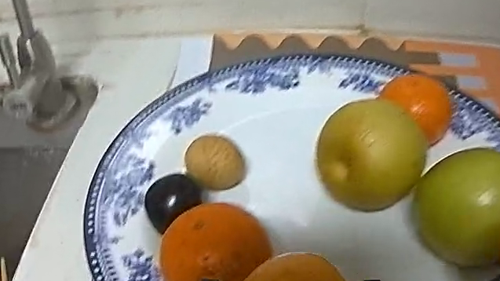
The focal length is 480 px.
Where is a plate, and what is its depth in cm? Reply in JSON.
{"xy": [271, 107], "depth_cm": 26.9}
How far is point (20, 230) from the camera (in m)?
0.33
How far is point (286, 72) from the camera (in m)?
0.29
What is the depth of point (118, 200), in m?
0.21
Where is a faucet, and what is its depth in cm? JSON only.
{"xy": [40, 96], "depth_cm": 27.8}
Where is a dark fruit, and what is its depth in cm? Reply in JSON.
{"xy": [175, 191], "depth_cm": 19.8}
